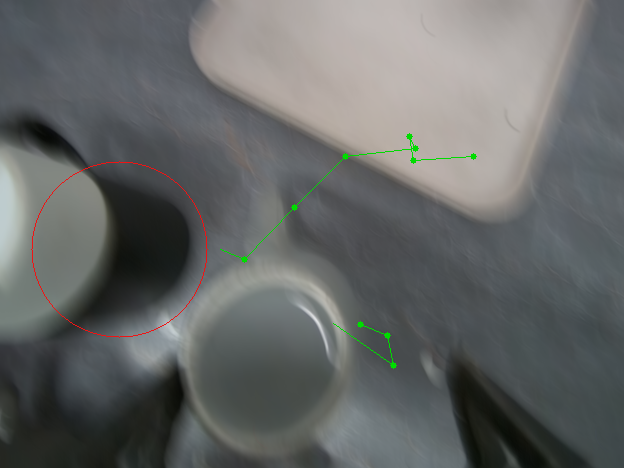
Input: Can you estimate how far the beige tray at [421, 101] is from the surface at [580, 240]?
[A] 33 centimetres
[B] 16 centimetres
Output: B
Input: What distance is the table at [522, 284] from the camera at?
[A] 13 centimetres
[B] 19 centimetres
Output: B
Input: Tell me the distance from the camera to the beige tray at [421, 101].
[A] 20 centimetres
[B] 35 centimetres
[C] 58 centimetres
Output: A
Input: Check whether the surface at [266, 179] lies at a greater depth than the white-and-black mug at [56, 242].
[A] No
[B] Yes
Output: B
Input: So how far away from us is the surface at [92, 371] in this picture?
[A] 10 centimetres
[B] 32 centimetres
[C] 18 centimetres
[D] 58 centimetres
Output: C
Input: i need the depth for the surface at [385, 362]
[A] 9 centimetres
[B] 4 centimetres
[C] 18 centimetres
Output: C
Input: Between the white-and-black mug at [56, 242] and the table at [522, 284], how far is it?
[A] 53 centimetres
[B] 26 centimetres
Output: B
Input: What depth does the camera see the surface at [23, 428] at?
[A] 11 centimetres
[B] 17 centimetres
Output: B
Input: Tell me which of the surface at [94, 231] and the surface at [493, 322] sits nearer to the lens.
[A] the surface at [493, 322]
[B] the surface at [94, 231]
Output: B
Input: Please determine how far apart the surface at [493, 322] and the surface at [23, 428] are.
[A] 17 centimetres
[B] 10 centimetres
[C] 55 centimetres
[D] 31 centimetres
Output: D
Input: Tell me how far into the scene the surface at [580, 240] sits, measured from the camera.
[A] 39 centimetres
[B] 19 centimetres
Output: B
